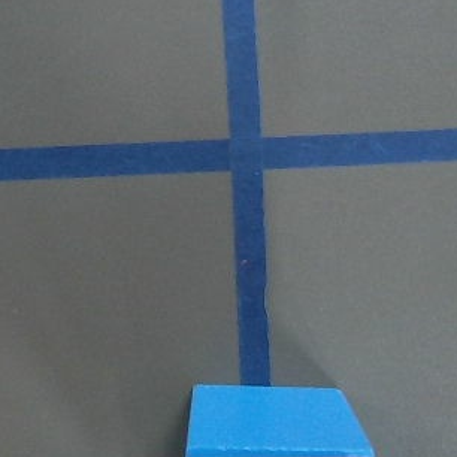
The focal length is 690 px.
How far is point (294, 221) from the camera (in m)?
0.219
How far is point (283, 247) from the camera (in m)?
0.219
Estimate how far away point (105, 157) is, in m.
0.216
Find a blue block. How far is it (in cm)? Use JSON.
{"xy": [238, 421], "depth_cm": 19.4}
